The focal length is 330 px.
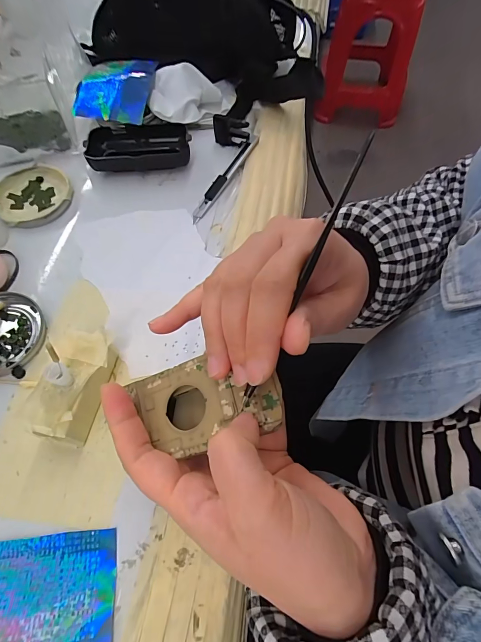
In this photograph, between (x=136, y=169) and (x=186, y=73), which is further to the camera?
(x=186, y=73)

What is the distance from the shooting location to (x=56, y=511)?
21.8cm

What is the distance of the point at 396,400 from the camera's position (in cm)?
23.0

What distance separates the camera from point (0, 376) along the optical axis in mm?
269

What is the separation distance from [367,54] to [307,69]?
1.959m

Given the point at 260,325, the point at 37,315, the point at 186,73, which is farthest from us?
the point at 186,73

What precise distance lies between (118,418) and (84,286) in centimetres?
18.7

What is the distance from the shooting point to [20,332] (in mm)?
288

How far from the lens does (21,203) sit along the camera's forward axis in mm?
367

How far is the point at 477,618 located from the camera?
0.430 ft

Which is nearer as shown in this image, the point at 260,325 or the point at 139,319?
the point at 260,325

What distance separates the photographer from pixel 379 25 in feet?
6.047

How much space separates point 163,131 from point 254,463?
1.283 feet

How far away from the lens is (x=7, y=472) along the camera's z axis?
232mm

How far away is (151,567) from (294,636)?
0.113 metres

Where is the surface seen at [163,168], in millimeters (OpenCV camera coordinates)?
(-86, -167, 390)

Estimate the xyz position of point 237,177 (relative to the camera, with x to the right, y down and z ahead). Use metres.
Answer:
(-0.004, -0.153, 0.382)

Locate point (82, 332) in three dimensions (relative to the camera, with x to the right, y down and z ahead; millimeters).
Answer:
(-121, 11, 253)

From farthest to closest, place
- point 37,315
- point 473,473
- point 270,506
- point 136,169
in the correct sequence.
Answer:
point 136,169, point 37,315, point 473,473, point 270,506

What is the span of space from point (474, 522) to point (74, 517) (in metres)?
0.238

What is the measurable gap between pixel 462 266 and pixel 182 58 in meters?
0.400

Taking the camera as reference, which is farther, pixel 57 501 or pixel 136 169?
pixel 136 169

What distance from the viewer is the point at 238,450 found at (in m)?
0.131
